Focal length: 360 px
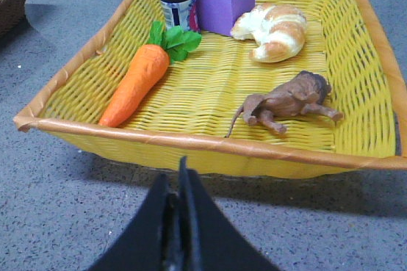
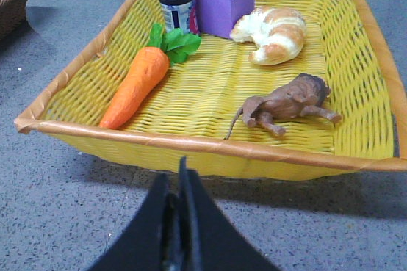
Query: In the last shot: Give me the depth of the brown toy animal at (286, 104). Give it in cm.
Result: 33.8 cm
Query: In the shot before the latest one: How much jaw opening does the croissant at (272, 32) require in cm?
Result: 9.4 cm
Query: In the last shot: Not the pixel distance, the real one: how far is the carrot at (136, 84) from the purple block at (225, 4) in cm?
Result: 17.3 cm
